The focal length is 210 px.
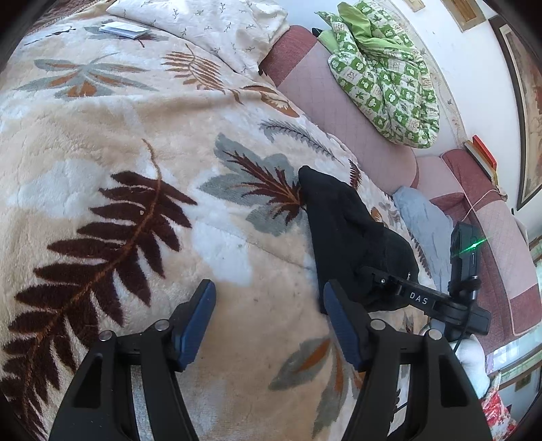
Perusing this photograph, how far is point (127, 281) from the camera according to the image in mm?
85

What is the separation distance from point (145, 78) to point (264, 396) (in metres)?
0.310

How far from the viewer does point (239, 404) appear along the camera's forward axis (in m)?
0.090

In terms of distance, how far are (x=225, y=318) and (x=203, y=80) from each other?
295mm

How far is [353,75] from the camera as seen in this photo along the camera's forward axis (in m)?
0.397

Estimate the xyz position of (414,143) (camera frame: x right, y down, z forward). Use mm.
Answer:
(418, -245, 459)

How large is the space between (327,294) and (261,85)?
17.22 inches

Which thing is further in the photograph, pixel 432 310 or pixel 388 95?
pixel 388 95

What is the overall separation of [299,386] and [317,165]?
0.322m

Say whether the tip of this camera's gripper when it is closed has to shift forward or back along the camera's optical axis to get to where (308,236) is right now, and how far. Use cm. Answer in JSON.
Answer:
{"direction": "forward", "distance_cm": 8.9}

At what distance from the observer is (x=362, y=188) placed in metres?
0.473

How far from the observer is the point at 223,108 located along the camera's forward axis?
229 mm

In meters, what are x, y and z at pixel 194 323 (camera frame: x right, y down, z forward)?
(-0.033, 0.041, 0.079)

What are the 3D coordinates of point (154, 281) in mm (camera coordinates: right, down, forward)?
(-61, 28, 96)

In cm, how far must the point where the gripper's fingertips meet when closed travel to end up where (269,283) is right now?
2.1

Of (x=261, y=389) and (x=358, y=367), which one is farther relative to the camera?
(x=261, y=389)

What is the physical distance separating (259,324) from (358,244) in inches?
6.31

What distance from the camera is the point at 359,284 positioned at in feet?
0.646

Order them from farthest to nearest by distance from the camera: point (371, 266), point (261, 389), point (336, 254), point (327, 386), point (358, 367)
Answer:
point (371, 266) > point (336, 254) > point (327, 386) > point (261, 389) > point (358, 367)

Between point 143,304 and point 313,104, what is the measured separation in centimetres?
58.3

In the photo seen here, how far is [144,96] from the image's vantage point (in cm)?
12.8

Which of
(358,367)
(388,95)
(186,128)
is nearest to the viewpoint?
(358,367)

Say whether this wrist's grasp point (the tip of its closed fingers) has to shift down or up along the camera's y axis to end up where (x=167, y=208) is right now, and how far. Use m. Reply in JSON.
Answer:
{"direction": "up", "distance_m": 0.047}

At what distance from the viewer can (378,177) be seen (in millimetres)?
656

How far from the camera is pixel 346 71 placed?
39.5 centimetres

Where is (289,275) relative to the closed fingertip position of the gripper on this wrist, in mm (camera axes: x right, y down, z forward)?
(16, 5, 39)

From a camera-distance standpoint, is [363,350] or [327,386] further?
[327,386]
